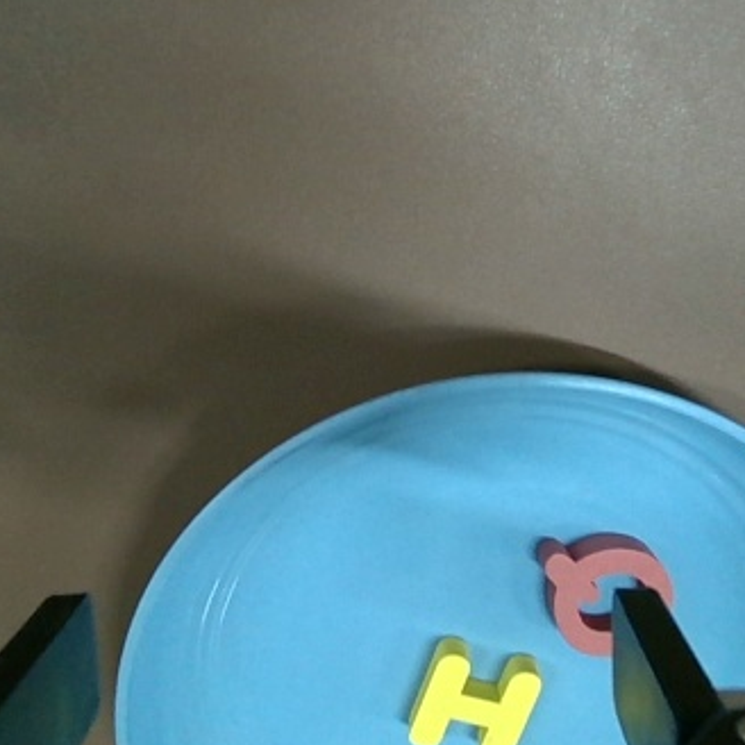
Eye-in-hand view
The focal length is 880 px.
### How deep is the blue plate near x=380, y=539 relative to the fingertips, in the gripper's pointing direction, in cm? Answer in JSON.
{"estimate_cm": 6.1}

